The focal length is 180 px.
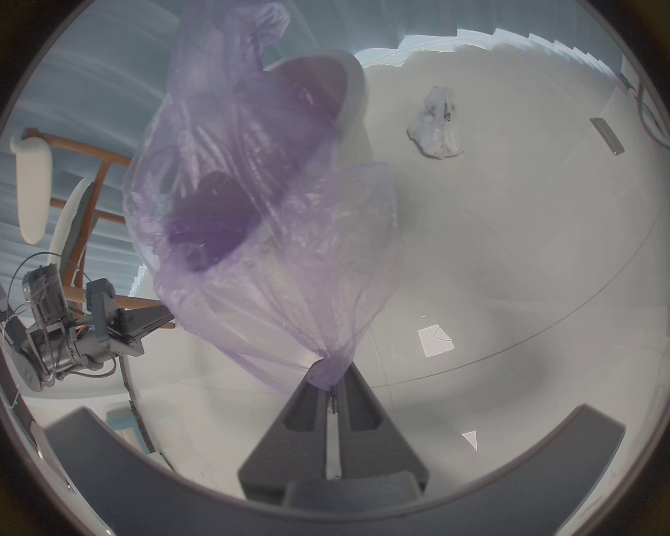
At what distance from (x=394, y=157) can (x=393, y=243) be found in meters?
0.180

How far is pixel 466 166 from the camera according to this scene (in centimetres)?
24.6

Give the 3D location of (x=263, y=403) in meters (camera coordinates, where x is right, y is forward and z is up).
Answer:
(-0.167, 0.346, -0.315)

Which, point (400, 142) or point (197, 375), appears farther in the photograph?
point (197, 375)

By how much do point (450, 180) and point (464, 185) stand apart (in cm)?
2.5

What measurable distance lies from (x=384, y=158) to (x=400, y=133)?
73 mm

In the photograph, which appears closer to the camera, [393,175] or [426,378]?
[426,378]

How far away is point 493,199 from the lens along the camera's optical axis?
223 mm

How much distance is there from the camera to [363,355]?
279 mm

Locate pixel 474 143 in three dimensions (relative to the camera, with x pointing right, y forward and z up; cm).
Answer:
(25.9, 24.0, 23.2)

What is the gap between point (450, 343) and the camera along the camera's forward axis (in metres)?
0.228

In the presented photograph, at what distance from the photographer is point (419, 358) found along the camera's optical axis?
0.797 ft

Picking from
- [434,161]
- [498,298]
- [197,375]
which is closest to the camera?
[498,298]

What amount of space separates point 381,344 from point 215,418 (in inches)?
24.90

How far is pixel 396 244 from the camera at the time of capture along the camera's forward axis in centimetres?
26.3

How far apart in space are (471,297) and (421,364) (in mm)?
126

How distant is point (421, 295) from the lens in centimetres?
25.7

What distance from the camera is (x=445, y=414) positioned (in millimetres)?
209

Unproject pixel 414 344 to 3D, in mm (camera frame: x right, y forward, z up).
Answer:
(121, 250, -116)

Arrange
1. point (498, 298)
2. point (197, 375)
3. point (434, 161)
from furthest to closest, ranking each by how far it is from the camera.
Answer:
point (197, 375), point (434, 161), point (498, 298)

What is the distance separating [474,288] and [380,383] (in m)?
0.209

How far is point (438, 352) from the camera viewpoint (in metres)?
0.233

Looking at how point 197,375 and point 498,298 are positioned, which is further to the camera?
point 197,375
